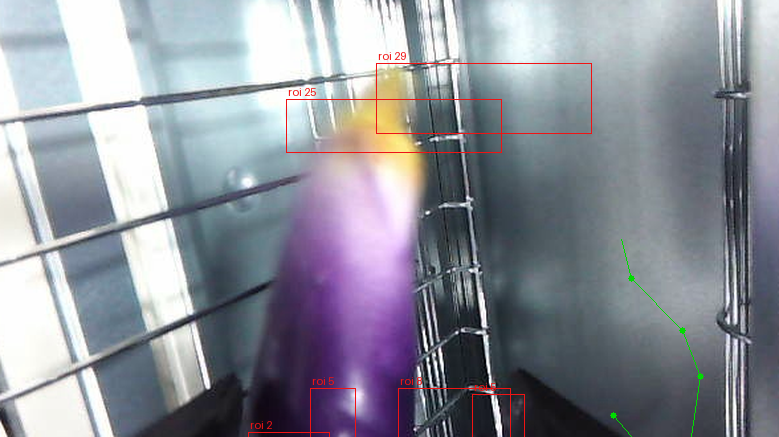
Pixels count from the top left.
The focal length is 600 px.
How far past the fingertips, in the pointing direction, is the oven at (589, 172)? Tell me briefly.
14.1 cm from the fingertips.
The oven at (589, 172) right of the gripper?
yes
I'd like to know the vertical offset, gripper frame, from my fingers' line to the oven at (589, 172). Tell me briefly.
Just 1.1 cm up.
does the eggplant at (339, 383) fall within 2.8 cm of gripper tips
yes
